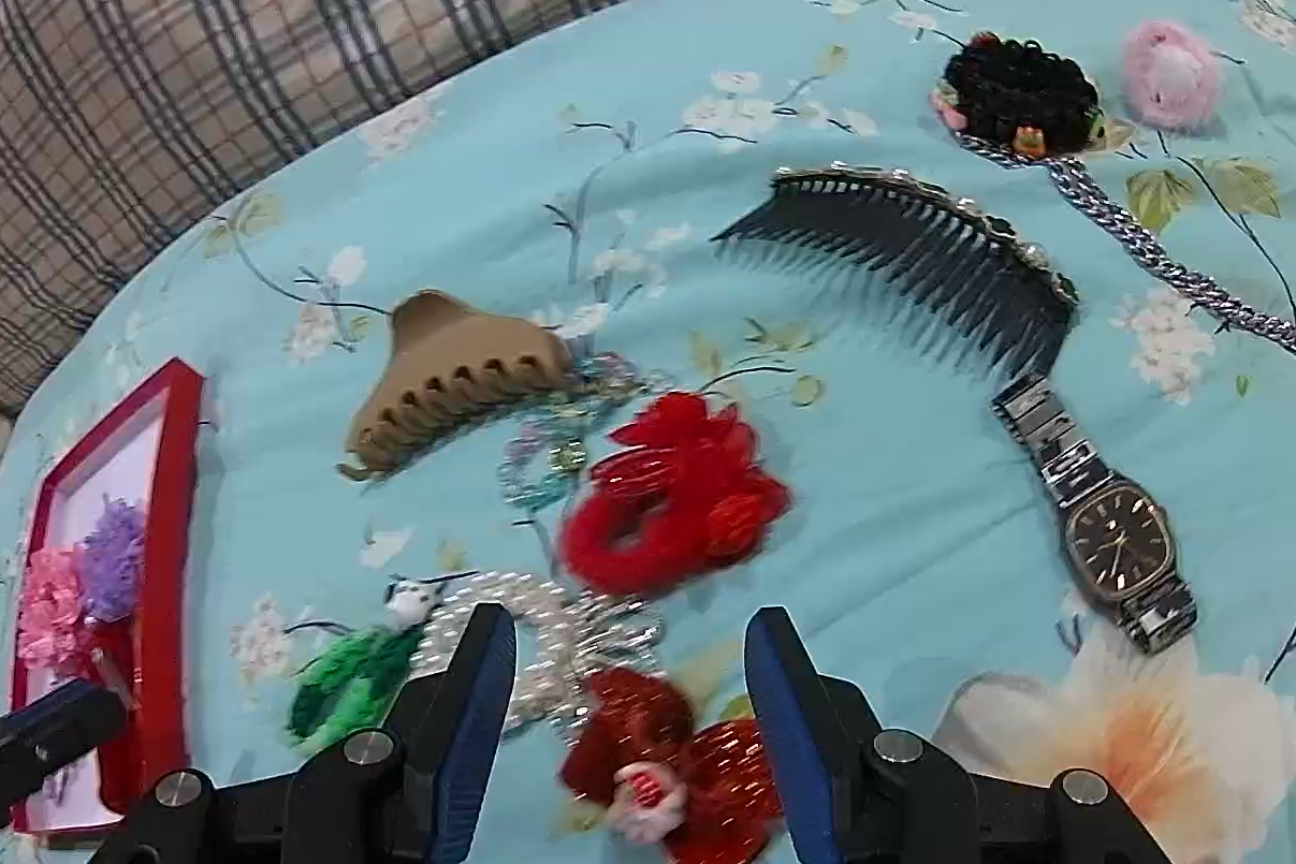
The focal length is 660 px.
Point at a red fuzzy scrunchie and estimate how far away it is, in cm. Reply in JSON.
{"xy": [663, 510], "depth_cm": 18.4}
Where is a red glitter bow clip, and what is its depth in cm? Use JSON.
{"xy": [684, 773], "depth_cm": 14.1}
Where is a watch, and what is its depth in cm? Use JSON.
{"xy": [1114, 542], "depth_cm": 12.8}
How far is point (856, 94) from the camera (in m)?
0.237
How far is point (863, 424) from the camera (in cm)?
18.0
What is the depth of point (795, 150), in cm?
23.7
